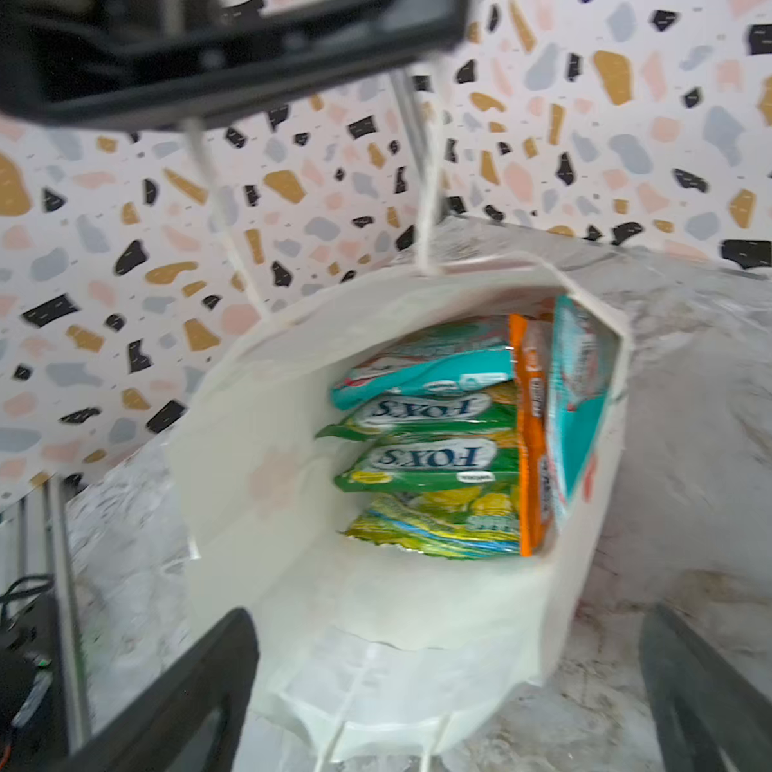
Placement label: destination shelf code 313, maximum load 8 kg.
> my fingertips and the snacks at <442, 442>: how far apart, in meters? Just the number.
0.197
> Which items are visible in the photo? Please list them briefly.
White paper bag, colourful packaged items, gripper parts, marbled surface, terrazzo-patterned backdrop
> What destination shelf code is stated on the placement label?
Shelf code 313
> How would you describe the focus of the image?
The image is somewhat soft, with the dark parts nearest the camera noticeably blurred.
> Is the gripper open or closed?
The gripper is open, with a wide gap between its two dark fingers.
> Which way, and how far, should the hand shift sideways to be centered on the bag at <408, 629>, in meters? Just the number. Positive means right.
-0.021
